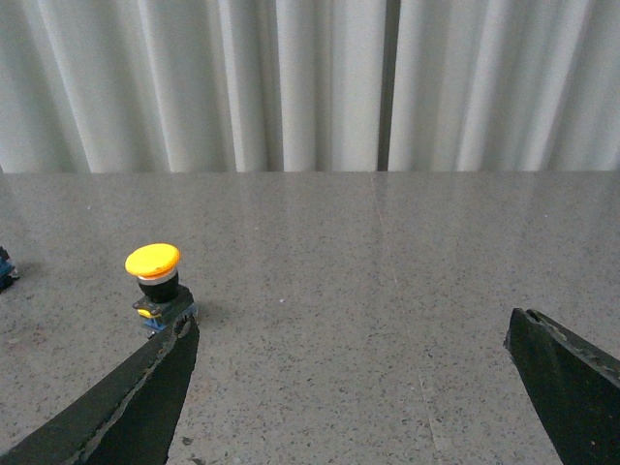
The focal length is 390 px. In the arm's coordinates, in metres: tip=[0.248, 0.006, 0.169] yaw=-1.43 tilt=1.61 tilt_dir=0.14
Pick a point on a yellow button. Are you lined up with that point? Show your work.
Yellow button: at (157, 286)
Going straight down, the gripper lands: below the image
Error right in the image ≈ -0.126 m
Error up in the image ≈ 0.159 m
Image right, in the arm's axes = (cos(yaw), sin(yaw)) = (cos(-1.43), sin(-1.43)) = (0.140, -0.990)
Image up, in the arm's axes = (-sin(yaw), cos(yaw)) = (0.990, 0.140)
Move = error right × image right + error up × image up = -0.126 × (0.140, -0.990) + 0.159 × (0.990, 0.140) = (0.140, 0.147) m
Target = tip + move = (0.248, 0.006) + (0.140, 0.147) = (0.388, 0.153) m
Distance to move = √(0.140² + 0.147²) = 0.203 m
Lined up (within 0.02 m)? 0.203 ≥ 0.02, so no
